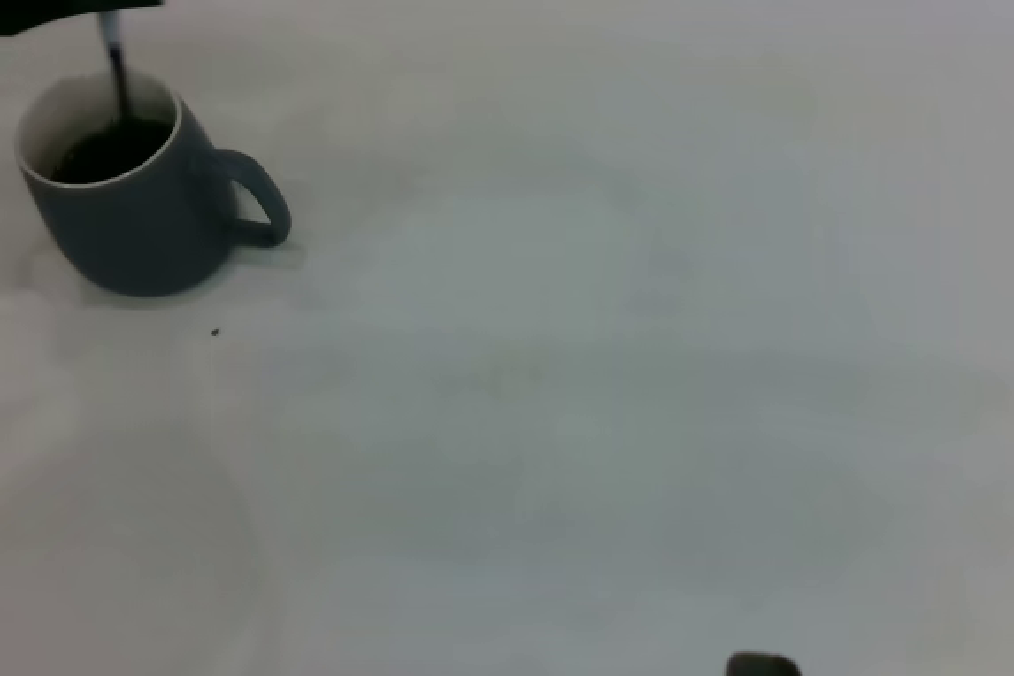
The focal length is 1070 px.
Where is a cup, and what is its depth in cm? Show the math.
Pixel: (133, 220)
Endpoints: (46, 224), (209, 142)
Apparent size = √((209 − 46)² + (224 − 142)²) = 182 px
Actual size ≈ 9.1 cm
Distance from the camera = focal length × actual size ÷ apparent size = 1070 × 9.1 ÷ 182 = 53.5 cm
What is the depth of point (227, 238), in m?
0.587
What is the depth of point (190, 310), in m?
0.574
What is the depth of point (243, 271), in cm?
58.6
